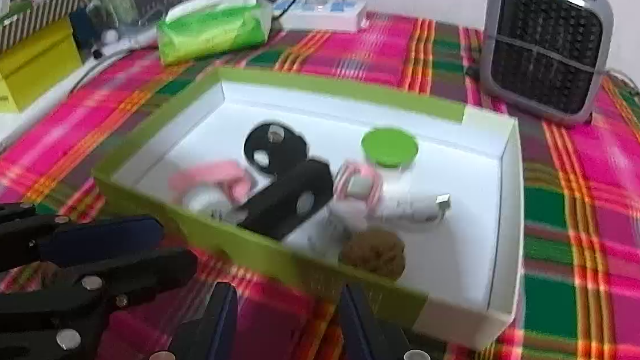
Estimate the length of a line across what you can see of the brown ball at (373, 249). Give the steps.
Actual size ≈ 3.0 cm
Endpoints: (345, 240), (406, 261)
Size in pixels = √((406 − 345)² + (261 − 240)²) = 65 px
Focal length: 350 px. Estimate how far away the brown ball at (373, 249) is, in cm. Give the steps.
Distance = focal length × actual size ÷ size in pixels = 350 × 3.0 ÷ 65 = 16.2 cm
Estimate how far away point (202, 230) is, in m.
0.170
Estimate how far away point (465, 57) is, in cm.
34.8
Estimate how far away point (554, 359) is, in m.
0.122
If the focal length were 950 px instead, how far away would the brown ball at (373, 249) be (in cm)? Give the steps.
Distance = focal length × actual size ÷ size in pixels = 950 × 3.0 ÷ 65 = 43.8 cm
